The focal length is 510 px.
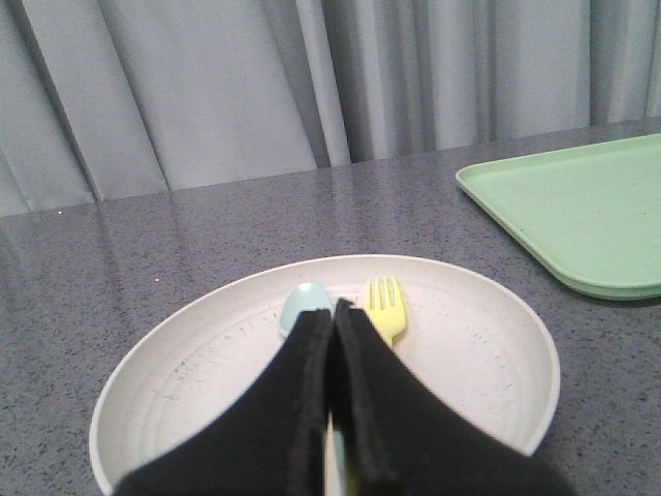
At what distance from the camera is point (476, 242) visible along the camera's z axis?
1.249 ft

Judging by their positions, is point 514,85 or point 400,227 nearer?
point 400,227

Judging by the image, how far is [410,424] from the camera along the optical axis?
0.234ft

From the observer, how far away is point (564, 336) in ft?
0.860

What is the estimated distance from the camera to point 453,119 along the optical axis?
638mm

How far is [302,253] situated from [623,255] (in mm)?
226

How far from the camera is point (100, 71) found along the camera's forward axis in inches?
23.03

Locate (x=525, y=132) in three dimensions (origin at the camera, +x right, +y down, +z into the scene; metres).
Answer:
(0.249, -0.118, 0.654)

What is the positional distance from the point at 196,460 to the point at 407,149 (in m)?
0.632

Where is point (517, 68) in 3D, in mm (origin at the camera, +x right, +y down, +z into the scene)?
(227, -190, 622)

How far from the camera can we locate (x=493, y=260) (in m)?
0.349

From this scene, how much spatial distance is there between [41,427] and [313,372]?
0.235 m

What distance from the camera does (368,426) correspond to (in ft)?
0.236

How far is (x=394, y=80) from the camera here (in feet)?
2.049

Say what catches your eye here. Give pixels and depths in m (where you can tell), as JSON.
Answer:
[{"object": "pale blue spoon", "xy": [305, 306]}, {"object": "yellow plastic fork", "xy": [387, 311], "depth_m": 0.291}, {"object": "round cream-pink plate", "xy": [485, 357], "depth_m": 0.248}]

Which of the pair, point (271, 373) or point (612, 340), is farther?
point (612, 340)

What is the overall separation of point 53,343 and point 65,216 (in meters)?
0.333

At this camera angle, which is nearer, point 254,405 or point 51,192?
point 254,405
